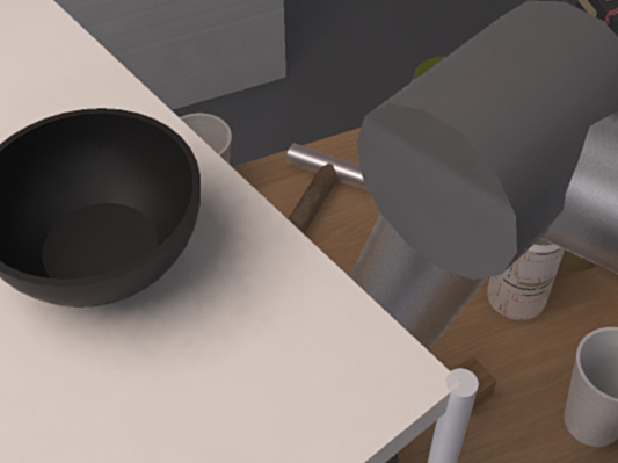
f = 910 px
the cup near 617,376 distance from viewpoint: 873 mm
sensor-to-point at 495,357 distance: 938 mm
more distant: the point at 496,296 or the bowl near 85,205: the point at 496,296
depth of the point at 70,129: 370 mm
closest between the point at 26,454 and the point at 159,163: the point at 26,454
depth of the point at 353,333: 348 mm
